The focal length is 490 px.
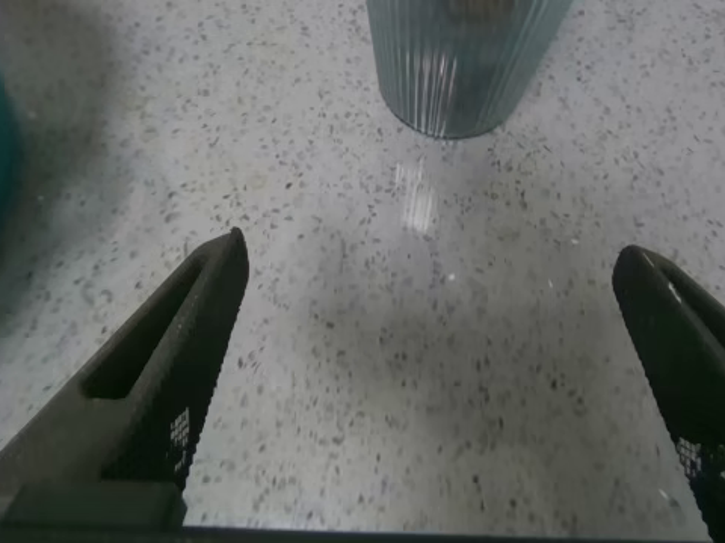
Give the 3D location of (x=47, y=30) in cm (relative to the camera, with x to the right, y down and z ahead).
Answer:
(-16.4, -12.5, 26.3)

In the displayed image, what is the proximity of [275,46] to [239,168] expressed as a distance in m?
0.07

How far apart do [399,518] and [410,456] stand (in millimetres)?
23

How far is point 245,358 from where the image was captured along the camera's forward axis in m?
0.21

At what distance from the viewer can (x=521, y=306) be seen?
8.19 inches

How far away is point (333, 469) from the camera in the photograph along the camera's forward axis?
0.637 feet

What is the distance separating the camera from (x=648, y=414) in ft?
0.63

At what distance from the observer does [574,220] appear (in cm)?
21.7

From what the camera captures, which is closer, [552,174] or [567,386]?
[567,386]

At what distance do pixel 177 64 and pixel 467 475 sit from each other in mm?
238

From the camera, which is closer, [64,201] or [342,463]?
[342,463]

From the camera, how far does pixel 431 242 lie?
218 millimetres

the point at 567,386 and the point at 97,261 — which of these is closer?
the point at 567,386

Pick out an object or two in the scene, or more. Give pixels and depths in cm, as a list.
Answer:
- ribbed cup (464,67): 17.9 cm

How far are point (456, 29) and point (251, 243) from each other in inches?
4.81

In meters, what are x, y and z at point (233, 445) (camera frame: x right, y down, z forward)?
(-0.052, 0.070, 0.199)

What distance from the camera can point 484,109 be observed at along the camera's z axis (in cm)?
20.7

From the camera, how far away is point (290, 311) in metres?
0.21
